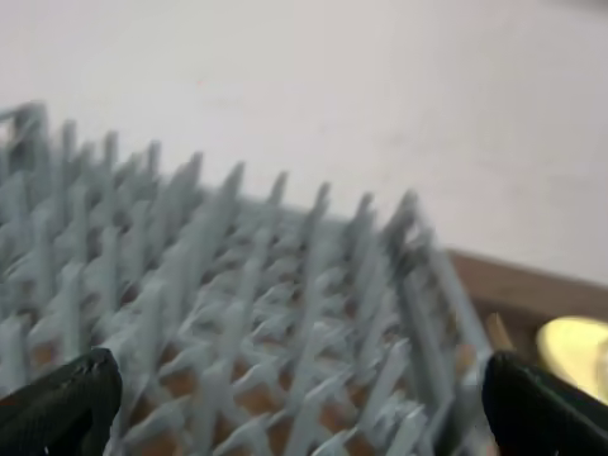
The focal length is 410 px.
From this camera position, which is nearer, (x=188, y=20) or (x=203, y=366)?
(x=203, y=366)

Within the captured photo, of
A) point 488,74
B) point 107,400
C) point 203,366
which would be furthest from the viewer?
point 488,74

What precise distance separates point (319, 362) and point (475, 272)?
13.45 inches

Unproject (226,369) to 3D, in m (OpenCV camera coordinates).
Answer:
(-0.057, 0.104, 0.302)

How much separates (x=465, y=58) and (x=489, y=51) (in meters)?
0.030

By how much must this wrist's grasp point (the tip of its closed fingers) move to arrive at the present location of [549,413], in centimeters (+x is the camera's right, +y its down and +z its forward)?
(4.6, -0.1, -2.2)

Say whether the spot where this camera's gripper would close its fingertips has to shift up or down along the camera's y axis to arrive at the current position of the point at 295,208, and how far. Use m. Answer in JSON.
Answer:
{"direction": "up", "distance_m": 0.061}

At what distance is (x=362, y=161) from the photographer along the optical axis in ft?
1.953

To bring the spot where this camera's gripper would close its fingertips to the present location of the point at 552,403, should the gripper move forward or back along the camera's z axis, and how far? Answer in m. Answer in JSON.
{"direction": "back", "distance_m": 0.023}

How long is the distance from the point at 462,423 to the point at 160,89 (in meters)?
0.542

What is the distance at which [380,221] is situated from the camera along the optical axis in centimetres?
63.2

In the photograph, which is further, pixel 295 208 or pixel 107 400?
pixel 295 208

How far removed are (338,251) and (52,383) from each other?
0.452m

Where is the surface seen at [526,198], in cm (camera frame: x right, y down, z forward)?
(32.2, -4.3, 60.0)

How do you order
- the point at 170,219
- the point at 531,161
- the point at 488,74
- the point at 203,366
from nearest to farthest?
the point at 203,366 → the point at 170,219 → the point at 488,74 → the point at 531,161

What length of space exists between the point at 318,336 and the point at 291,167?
0.304 meters

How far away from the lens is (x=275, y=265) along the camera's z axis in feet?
1.470

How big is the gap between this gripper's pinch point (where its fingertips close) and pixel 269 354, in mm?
248

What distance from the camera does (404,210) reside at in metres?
0.499

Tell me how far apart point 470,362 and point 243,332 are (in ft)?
0.579

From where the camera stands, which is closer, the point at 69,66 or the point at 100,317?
the point at 100,317

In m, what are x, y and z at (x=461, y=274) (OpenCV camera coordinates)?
(0.218, 0.064, 0.572)

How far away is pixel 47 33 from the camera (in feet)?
1.832

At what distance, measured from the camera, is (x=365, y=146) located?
587 millimetres

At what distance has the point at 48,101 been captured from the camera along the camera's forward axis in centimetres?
59.4

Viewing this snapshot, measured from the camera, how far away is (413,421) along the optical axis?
0.211m

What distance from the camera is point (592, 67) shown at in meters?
0.526
